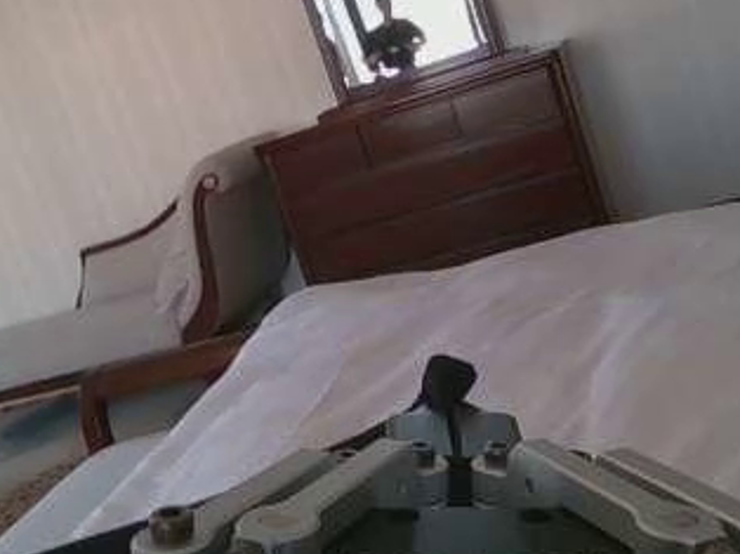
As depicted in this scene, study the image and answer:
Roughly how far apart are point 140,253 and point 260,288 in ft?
2.26

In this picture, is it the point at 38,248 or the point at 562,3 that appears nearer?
the point at 562,3

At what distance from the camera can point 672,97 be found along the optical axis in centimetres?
338.9

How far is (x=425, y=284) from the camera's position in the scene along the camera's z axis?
1640 mm

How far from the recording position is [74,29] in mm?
3923

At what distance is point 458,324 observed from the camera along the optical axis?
4.507 ft

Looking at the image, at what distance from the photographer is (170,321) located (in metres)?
3.46

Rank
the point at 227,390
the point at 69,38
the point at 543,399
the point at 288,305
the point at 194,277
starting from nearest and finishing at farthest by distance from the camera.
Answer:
the point at 543,399
the point at 227,390
the point at 288,305
the point at 194,277
the point at 69,38

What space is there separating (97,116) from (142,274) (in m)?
0.72

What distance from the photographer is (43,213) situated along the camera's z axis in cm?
423.4

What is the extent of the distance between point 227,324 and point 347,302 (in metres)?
1.74

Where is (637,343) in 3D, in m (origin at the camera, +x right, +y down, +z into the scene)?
(0.312, 0.076, 1.075)

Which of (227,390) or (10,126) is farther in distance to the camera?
(10,126)

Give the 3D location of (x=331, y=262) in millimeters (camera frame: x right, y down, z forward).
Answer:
(-142, -56, 3430)

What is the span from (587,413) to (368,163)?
2.39m

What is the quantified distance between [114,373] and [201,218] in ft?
4.11

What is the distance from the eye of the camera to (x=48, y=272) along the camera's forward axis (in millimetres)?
4319

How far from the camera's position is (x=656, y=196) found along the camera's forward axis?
3.51 metres

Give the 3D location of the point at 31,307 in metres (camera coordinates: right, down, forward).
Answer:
(-1.584, 0.139, 4.400)

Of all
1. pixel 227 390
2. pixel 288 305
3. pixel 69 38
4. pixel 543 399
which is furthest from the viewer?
pixel 69 38

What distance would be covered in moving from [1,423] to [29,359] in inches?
29.73

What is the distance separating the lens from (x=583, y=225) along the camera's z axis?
3141 mm

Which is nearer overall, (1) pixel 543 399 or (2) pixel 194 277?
(1) pixel 543 399
